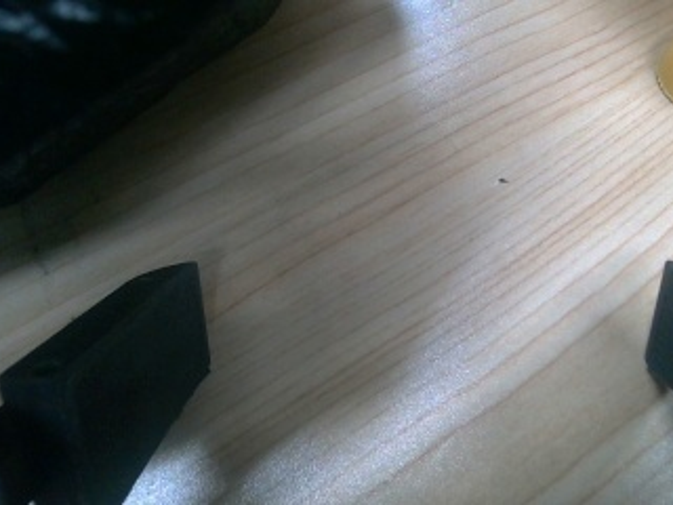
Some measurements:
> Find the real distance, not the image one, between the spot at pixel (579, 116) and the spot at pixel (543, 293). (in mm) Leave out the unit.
56
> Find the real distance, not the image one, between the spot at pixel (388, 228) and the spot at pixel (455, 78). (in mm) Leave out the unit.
54
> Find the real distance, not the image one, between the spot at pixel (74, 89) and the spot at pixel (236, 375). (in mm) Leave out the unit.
63
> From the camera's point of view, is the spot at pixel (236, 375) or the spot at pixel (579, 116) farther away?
spot at pixel (579, 116)
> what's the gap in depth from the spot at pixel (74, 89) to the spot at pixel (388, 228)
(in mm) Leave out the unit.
24
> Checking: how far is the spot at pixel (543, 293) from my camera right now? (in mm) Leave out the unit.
102
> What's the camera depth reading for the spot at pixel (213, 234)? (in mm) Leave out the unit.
116
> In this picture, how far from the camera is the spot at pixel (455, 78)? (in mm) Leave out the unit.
132
